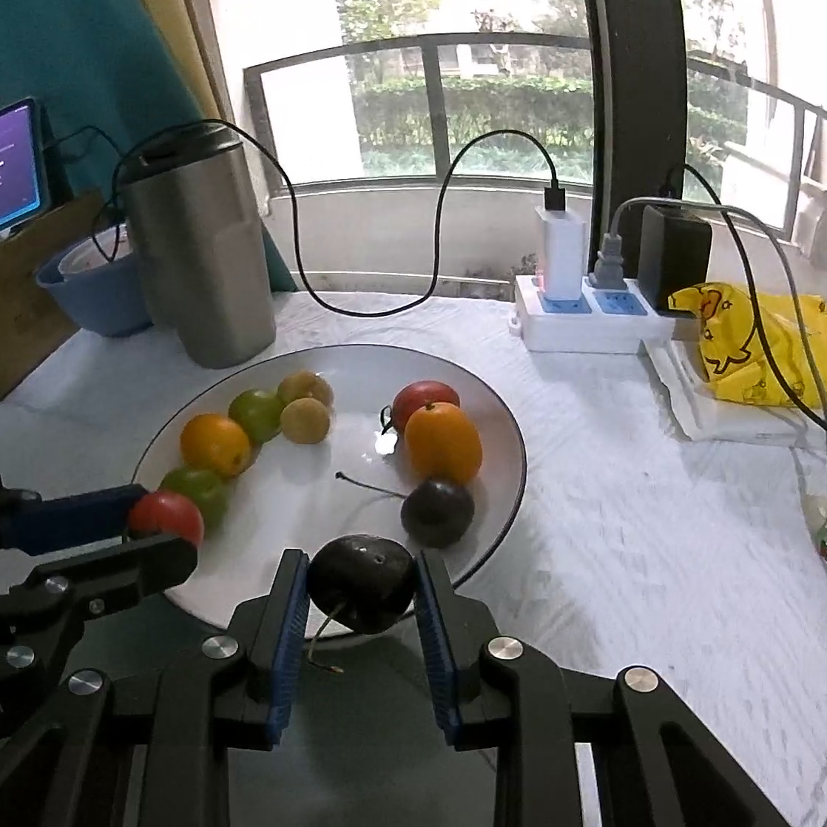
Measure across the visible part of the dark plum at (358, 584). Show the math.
Real span ~ 2.5 cm
Endpoints: (338, 622), (385, 538)
Span in pixels = sqrt((385 - 338)**2 + (622 - 538)**2) = 96 px
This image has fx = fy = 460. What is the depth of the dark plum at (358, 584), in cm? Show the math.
Distance = focal length * real span / span in pixels = 460 * 2.5 / 96 = 12.0 cm
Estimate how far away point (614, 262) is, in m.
0.27
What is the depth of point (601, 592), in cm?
15.7
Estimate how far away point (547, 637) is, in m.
0.15
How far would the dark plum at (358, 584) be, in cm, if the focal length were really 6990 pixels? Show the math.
Distance = focal length * real span / span in pixels = 6990 * 2.5 / 96 = 182.0 cm
